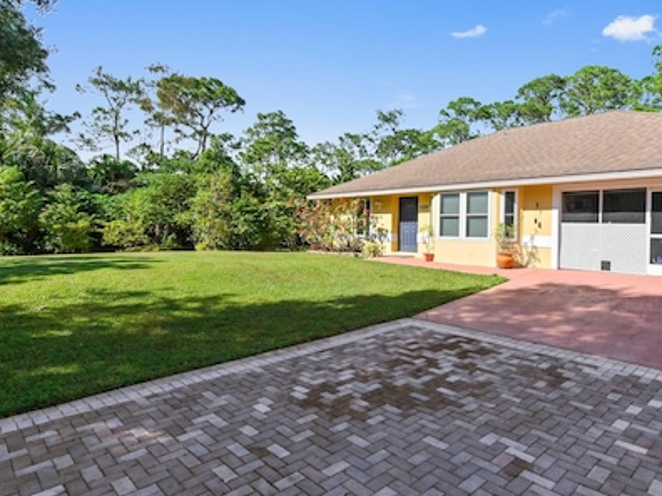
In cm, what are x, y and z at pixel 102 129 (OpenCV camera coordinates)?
(-1721, -910, 3435)

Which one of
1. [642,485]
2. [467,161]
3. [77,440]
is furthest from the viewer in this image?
[467,161]

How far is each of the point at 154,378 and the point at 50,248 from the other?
17363mm

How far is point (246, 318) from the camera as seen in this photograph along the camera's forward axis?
7109 mm

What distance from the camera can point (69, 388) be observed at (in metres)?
4.29

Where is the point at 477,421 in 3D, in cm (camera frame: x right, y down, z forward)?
(118, 138, 354)

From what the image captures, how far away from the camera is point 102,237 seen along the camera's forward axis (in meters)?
20.7

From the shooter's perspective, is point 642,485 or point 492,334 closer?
point 642,485

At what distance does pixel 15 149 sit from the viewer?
899 inches

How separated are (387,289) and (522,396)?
18.9 ft

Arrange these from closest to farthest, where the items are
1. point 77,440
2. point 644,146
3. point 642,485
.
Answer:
1. point 642,485
2. point 77,440
3. point 644,146

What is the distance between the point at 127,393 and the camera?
4.26 m

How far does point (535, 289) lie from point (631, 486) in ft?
24.7

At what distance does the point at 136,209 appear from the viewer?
68.6 ft

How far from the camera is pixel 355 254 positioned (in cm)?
1851

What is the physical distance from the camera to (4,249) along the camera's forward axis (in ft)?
58.1

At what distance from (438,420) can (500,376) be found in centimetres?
128

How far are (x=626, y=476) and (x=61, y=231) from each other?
20591 mm

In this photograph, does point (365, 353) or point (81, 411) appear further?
point (365, 353)

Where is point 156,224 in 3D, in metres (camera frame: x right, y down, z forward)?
(-8.13, -1.15, 21.32)

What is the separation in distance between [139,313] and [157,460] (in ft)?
15.4

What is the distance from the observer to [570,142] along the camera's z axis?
14504mm

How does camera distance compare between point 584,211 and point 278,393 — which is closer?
point 278,393
